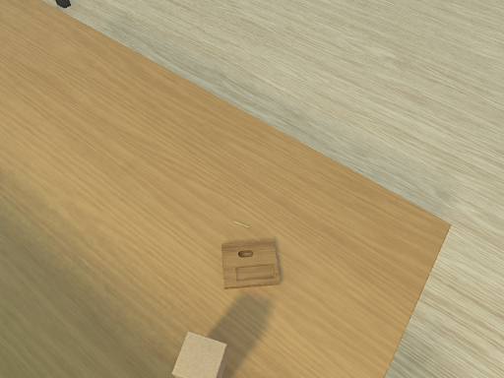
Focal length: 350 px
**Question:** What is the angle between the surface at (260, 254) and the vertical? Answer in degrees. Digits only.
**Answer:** 90

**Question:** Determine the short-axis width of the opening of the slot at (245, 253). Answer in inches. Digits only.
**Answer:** 0.5

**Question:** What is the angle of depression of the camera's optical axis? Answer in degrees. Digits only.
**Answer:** 54

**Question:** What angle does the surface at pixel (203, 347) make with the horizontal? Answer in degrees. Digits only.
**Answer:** 0

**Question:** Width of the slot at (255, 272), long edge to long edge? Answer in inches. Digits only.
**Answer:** 0.9

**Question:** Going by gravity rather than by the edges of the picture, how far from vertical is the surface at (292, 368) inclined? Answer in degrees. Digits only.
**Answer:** 90

